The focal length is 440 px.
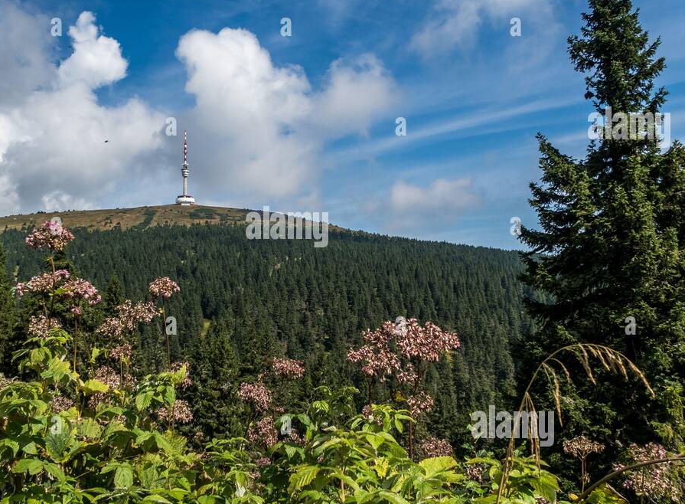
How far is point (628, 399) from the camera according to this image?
1386cm

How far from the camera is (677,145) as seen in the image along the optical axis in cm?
1598

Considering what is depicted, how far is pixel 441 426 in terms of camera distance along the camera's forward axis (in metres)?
79.9

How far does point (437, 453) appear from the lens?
1306 cm

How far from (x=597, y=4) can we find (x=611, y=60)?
7.64ft

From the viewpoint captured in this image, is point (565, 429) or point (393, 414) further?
point (565, 429)

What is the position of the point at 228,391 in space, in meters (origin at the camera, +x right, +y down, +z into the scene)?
(-13.83, 16.72, 50.93)

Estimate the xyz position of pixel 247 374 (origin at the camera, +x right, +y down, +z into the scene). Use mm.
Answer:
(-13552, 17120, 60035)

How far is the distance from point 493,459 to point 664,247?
46.1 feet

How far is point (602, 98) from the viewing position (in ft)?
55.9

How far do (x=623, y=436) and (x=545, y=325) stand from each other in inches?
165

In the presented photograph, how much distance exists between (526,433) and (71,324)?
30.8 m

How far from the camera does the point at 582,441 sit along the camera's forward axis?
6402 mm

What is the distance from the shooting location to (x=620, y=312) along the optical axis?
14.7 metres

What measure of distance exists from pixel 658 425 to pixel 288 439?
1097 centimetres

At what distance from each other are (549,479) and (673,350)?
1410cm

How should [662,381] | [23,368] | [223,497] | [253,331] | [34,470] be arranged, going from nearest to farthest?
[34,470] < [223,497] < [23,368] < [662,381] < [253,331]

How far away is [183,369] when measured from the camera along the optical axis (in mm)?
3307

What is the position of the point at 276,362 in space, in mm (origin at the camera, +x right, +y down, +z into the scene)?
(-2912, 4744, 18521)

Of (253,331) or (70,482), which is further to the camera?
(253,331)

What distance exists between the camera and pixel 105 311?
3932cm

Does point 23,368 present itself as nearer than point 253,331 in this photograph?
Yes

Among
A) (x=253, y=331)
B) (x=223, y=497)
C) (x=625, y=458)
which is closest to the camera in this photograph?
(x=223, y=497)
